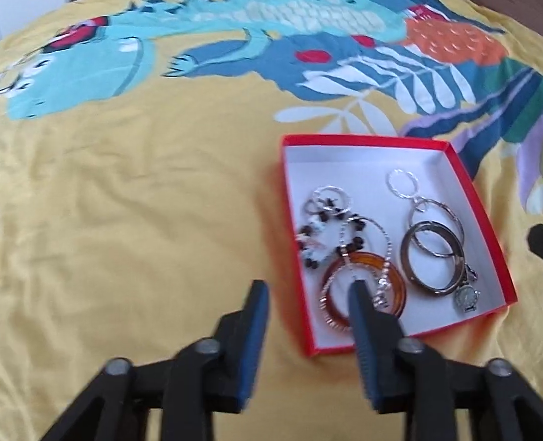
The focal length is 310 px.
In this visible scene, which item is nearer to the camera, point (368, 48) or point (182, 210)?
point (182, 210)

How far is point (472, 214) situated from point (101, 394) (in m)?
0.343

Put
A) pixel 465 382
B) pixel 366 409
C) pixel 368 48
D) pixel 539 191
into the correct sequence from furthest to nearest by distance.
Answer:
1. pixel 368 48
2. pixel 539 191
3. pixel 366 409
4. pixel 465 382

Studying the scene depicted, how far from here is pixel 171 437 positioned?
49mm

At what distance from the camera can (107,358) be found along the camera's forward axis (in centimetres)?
20.4

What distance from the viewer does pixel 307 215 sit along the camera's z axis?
0.946 feet

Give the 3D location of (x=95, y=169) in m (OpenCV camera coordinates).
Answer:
(-0.206, -0.056, 0.310)

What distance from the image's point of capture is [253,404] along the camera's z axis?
19.5 cm

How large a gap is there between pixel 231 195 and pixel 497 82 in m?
0.512

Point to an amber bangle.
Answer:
(395,279)

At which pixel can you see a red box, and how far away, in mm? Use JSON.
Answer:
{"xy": [431, 190], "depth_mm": 313}

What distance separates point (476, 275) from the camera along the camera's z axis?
0.834ft

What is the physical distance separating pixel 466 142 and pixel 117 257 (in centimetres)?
44.3

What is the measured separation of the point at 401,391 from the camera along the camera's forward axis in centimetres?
6.2

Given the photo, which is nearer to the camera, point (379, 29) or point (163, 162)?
point (163, 162)

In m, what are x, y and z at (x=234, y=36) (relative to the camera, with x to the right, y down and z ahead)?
(-0.077, -0.337, 0.488)

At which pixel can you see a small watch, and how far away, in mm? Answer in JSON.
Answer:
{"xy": [466, 298], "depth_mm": 243}

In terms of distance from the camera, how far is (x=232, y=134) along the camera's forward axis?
34.3cm

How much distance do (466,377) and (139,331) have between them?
0.230 metres

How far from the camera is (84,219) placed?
10.88 inches
